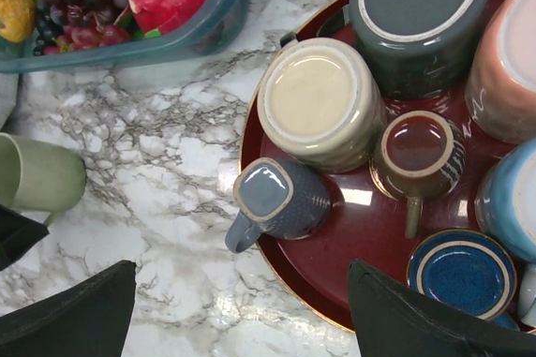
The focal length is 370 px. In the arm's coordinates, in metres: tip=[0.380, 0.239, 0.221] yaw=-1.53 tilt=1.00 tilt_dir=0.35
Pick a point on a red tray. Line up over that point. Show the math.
Red tray: at (363, 229)
Going straight down, the gripper lands at: (341, 254)
Offset right in the picture: about 0.019 m
Offset up in the picture: about 0.022 m
Picture right, in the arm's axes = (cos(yaw), sin(yaw)) = (cos(-1.53), sin(-1.53)) = (0.041, -0.999)
Picture up, in the arm's axes = (-sin(yaw), cos(yaw)) = (0.999, 0.041)
Move = offset right * picture right + offset up * picture up = 0.019 * (0.041, -0.999) + 0.022 * (0.999, 0.041) = (0.023, -0.018) m
New position = tip + move = (0.380, 0.239) + (0.023, -0.018) = (0.403, 0.221) m
Length of the move = sqrt(0.023^2 + (-0.018)^2) = 0.029 m
Lined up before the move (within 0.02 m)? 0.029 >= 0.02, so no
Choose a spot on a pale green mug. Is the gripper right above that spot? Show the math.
Pale green mug: at (28, 174)
Going straight down, the gripper lands at: (341, 254)
Offset right in the picture: about -0.316 m
Offset up in the picture: about 0.085 m
Picture right, in the arm's axes = (cos(yaw), sin(yaw)) = (cos(-1.53), sin(-1.53)) = (0.041, -0.999)
Picture up, in the arm's axes = (-sin(yaw), cos(yaw)) = (0.999, 0.041)
Move = offset right * picture right + offset up * picture up = -0.316 * (0.041, -0.999) + 0.085 * (0.999, 0.041) = (0.072, 0.319) m
New position = tip + move = (0.380, 0.239) + (0.072, 0.319) = (0.452, 0.558) m
Length of the move = sqrt(0.072^2 + 0.319^2) = 0.327 m
Lined up (within 0.02 m)? 0.327 >= 0.02, so no
